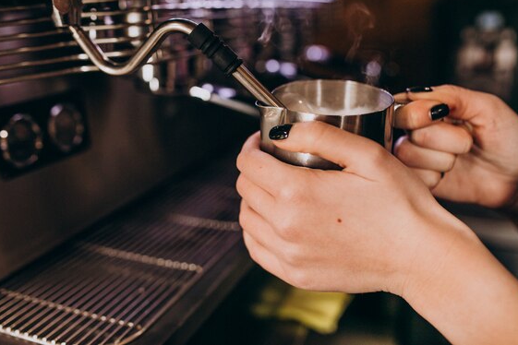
- what's the real distance the control panel at pixel (38, 132) to the steam wand nozzle at pixel (143, 53)
[cm] Leave out the unit.
= 18.9
- depth from camera for the control panel at pixel (38, 132)
[cm] Leave out the unit.
= 64.5
